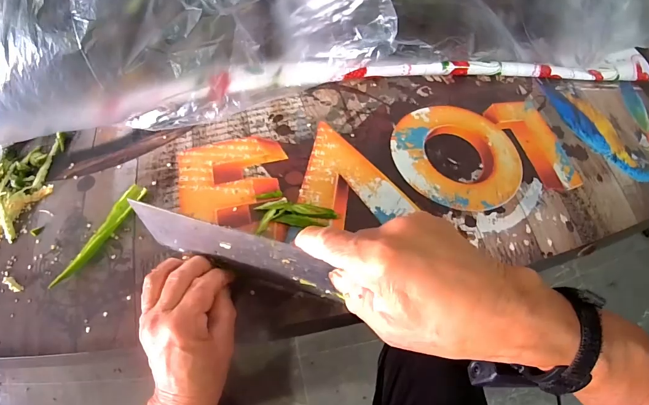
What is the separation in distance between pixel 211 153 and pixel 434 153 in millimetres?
234

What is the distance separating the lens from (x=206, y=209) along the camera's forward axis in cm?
34.2

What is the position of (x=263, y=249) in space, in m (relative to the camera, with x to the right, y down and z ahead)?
(-0.040, 0.030, 0.241)

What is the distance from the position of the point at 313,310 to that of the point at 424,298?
14.3cm

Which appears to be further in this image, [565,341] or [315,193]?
[315,193]

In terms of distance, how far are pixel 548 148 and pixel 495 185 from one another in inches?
4.52

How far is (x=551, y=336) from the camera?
0.162m

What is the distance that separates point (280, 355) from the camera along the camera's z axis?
3.099 feet

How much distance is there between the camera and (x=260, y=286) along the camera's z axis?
0.992 ft

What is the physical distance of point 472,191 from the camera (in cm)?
36.4

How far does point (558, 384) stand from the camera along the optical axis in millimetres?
174

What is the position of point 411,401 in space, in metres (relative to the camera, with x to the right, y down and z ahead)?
(0.130, 0.268, 0.460)

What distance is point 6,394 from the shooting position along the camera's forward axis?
2.643ft

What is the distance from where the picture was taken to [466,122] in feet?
1.354

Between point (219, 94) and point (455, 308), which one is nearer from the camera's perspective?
point (455, 308)

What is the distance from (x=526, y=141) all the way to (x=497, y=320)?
1.038ft

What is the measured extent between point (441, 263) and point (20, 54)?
35.2 centimetres

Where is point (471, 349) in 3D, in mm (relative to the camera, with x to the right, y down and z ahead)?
(76, 70, 169)

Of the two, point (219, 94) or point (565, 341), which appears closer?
point (565, 341)

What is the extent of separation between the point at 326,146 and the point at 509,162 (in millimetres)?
206

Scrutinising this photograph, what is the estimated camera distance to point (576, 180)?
37.9 cm
